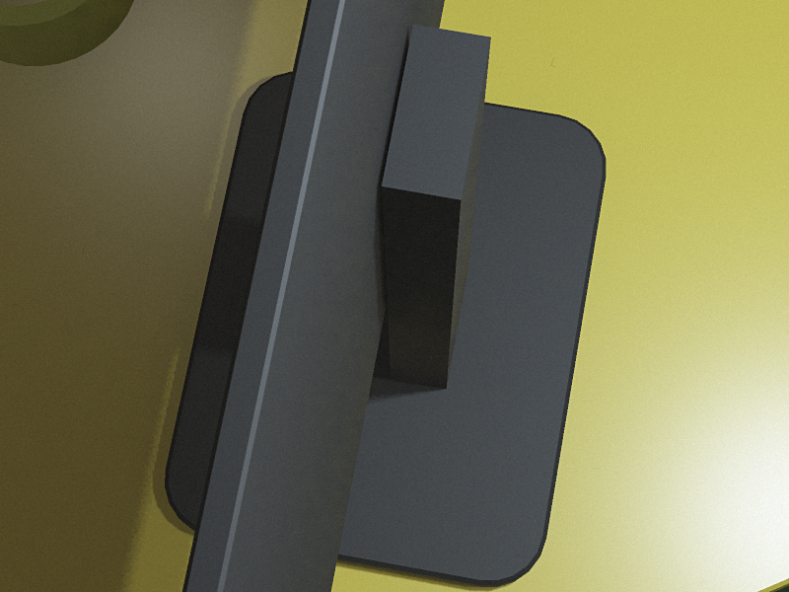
The camera is separated from the monitor near 327,290 by 20 inches.
The camera is separated from the spot at pixel 556,440 by 33 inches.
The camera is separated from the spot at pixel 27,13 by 34 inches.
The camera is separated from the spot at pixel 484,525 by 33 inches.
The camera is separated from the spot at pixel 618,560 by 33 inches.
The camera is separated from the spot at pixel 546,221 by 35 inches.
